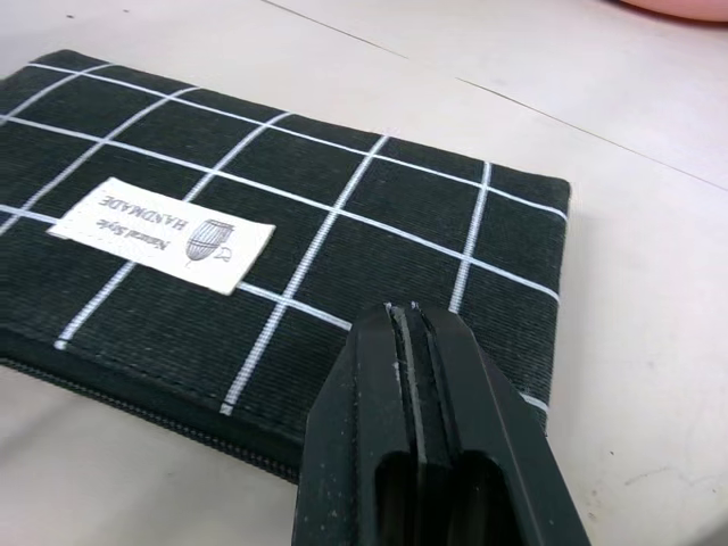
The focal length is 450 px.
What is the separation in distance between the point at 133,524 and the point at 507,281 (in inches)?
4.23

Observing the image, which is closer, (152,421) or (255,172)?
(152,421)

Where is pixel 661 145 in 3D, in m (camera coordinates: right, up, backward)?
(0.154, 0.065, -0.226)

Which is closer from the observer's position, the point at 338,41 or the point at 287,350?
the point at 287,350

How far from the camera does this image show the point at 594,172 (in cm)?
20.3

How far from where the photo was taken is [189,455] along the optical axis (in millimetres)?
107

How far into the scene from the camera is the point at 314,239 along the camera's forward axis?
0.123 meters

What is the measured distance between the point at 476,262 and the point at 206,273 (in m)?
0.072

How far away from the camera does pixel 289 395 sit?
9.4cm

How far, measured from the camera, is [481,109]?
9.12 inches

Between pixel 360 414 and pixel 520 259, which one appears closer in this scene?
pixel 360 414

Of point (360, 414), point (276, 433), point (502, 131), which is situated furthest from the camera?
point (502, 131)

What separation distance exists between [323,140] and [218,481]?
0.111m

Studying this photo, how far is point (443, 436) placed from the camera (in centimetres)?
6.0

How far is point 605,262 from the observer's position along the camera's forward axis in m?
0.164

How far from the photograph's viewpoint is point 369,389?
64 millimetres

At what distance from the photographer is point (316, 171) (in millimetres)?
143

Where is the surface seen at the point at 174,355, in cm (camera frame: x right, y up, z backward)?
(-4.0, -1.8, -9.8)

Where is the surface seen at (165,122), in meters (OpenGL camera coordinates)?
(-0.067, 0.053, -0.155)

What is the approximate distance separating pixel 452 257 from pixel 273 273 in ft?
0.162

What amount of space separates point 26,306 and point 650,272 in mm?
193

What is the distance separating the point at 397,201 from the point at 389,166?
0.017 m

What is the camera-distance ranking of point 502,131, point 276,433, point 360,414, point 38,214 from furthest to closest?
point 502,131 > point 38,214 > point 276,433 > point 360,414
